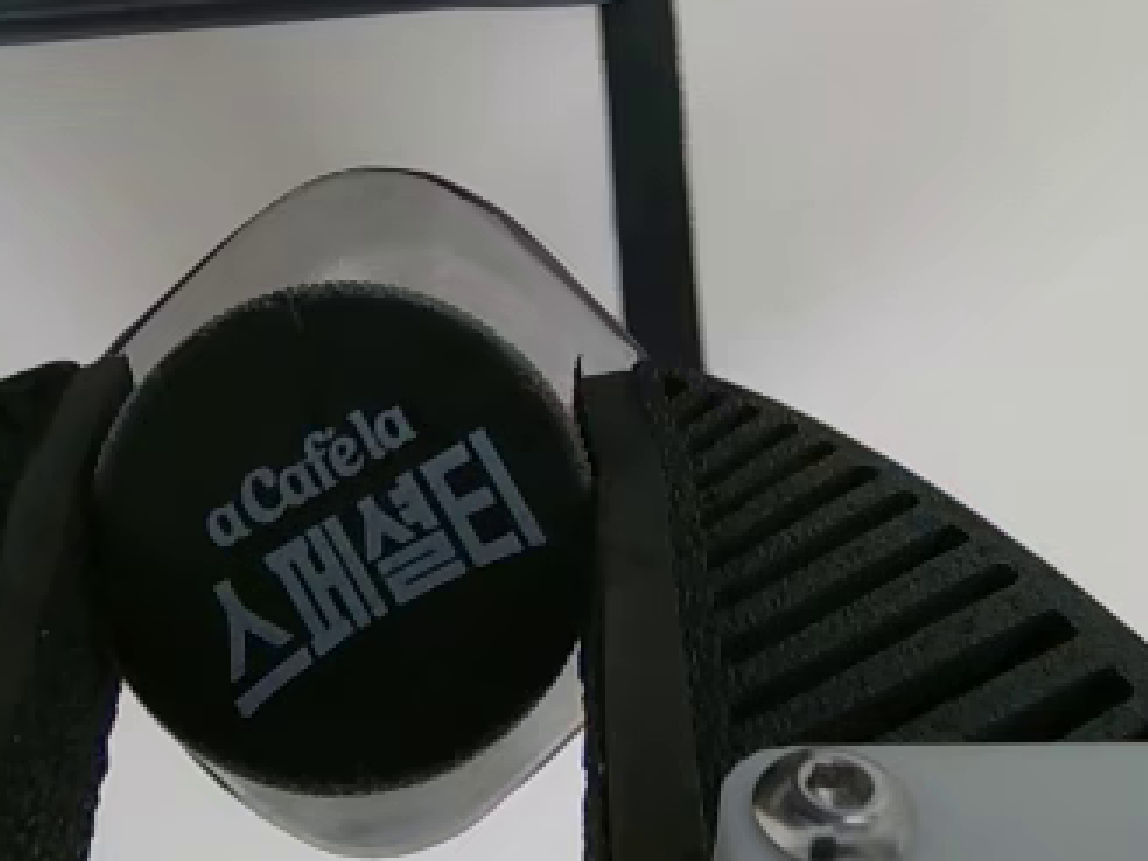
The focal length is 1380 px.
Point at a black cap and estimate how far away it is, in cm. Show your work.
Location: (341, 484)
Edges: (341, 285), (341, 789)
Span in the image = 789 - 285 = 504 px
Actual span ~ 3.6 cm
Distance = focal length * actual span / span in the image = 1380 * 3.6 / 504 = 9.9 cm
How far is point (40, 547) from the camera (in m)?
0.091
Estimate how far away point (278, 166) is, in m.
0.324
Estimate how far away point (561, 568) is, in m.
0.097
